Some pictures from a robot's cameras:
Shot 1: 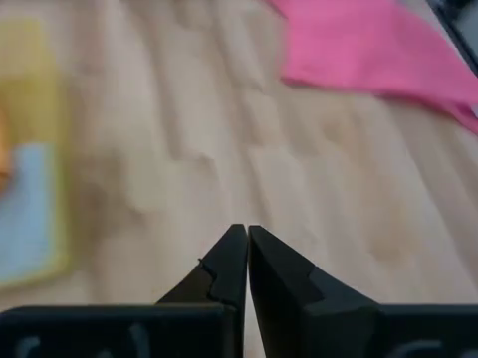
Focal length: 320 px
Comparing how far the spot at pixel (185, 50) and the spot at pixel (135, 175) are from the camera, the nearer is the spot at pixel (135, 175).
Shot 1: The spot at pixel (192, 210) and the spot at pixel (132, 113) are 13 centimetres apart.
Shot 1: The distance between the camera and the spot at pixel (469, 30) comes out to 46 centimetres.
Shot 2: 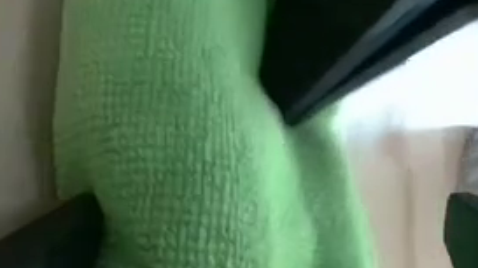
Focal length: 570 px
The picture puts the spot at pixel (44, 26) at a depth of 11 centimetres.
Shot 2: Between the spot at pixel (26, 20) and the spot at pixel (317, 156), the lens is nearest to the spot at pixel (26, 20).
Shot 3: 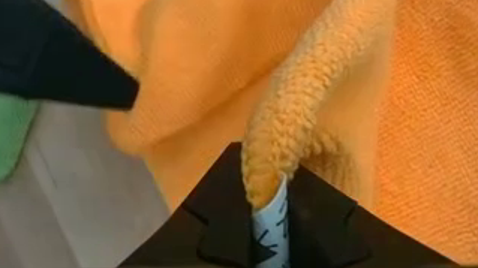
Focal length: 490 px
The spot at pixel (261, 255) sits 8 centimetres from the camera.
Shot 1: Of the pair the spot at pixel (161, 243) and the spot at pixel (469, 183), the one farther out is the spot at pixel (469, 183).
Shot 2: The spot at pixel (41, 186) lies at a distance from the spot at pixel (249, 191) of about 4 centimetres.
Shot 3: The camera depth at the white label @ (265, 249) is 8 centimetres.
